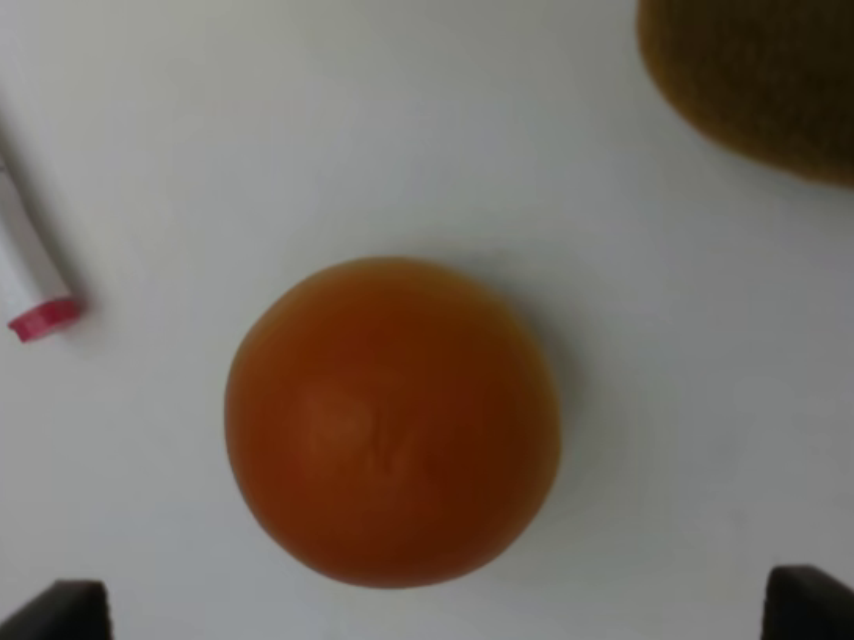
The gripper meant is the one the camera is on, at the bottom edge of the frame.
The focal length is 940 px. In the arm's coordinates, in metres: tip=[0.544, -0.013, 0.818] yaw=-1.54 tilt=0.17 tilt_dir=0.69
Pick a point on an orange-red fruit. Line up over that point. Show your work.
Orange-red fruit: pixel (392, 421)
Going straight down, the gripper lands at: (458, 493)
Gap right in the picture: about -0.012 m
Gap up in the picture: about 0.013 m
Picture right, in the arm's axes = (cos(yaw), sin(yaw)) = (cos(-1.54), sin(-1.54)) = (0.031, -1.000)
Picture up, in the arm's axes = (-sin(yaw), cos(yaw)) = (1.000, 0.031)
Move = gap right * picture right + gap up * picture up = -0.012 * (0.031, -1.000) + 0.013 * (1.000, 0.031) = (0.013, 0.012) m
Target = tip + move = (0.544, -0.013) + (0.013, 0.012) = (0.557, -0.001) m
Distance to move = sqrt(0.013^2 + 0.012^2) = 0.018 m
Lined up before the move (within 0.02 m)? 0.018 < 0.02, so yes
